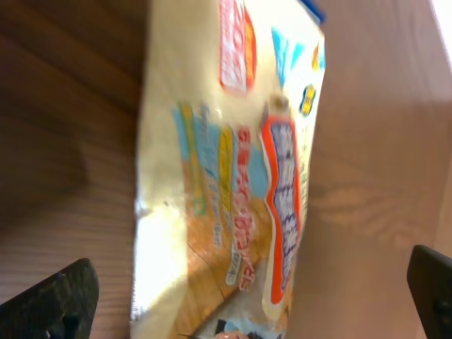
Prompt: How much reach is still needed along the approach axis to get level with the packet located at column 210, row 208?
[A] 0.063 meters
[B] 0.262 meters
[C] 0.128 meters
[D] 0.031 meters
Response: [A] 0.063 meters

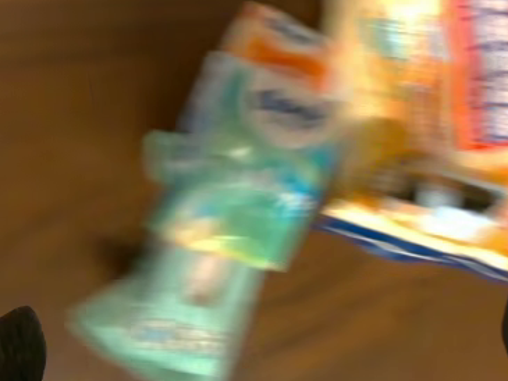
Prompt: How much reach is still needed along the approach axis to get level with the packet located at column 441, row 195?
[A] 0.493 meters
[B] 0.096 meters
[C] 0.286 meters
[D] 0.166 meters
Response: [B] 0.096 meters

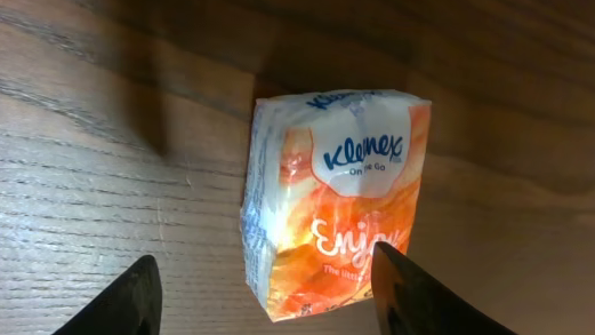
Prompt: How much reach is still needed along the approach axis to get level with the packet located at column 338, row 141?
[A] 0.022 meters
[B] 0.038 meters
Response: [A] 0.022 meters

